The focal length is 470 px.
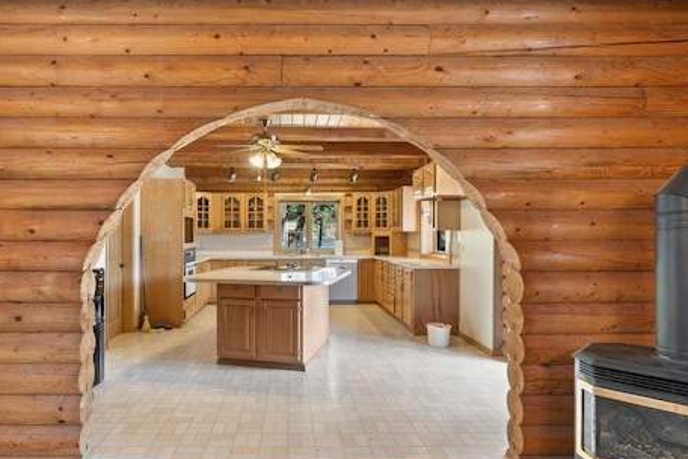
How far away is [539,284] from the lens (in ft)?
9.66

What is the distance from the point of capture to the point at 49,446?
2.72 metres

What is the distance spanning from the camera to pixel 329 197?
396 inches

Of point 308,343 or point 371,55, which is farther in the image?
point 308,343

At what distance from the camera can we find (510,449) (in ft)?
10.2

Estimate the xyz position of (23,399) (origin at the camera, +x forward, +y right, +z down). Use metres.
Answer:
(2.71, -1.96, 1.04)

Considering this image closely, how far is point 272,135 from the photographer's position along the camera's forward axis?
5879 millimetres

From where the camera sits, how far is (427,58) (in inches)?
116

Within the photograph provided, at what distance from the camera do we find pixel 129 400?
3938 mm

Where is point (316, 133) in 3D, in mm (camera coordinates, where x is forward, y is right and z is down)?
(6140, -379, -1254)

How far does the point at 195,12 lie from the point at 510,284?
8.44 feet

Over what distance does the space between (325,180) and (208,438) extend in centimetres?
705

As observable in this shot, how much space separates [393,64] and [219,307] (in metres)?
3.39

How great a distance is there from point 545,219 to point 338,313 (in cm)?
606

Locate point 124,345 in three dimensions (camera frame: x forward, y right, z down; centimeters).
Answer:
(585, -285, 149)

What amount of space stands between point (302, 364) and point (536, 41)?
11.9ft

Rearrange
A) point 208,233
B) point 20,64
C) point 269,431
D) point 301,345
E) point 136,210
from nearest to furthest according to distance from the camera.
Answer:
1. point 20,64
2. point 269,431
3. point 301,345
4. point 136,210
5. point 208,233

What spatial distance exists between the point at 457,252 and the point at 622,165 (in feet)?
13.3

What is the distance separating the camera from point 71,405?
2730 mm

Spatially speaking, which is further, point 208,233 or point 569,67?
point 208,233

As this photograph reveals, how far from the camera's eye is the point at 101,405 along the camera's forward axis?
3819 mm

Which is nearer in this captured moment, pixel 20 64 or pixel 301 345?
pixel 20 64

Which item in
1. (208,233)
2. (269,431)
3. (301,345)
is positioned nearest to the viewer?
(269,431)
